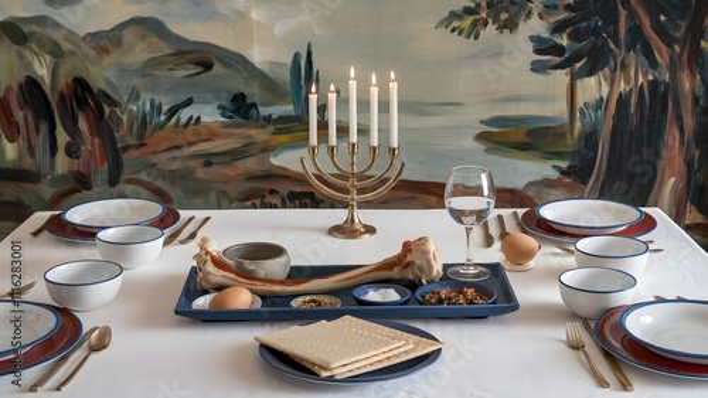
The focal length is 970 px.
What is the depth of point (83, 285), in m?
1.579
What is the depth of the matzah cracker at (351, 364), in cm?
130.7
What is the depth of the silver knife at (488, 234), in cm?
199.9
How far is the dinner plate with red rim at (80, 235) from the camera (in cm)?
206.6
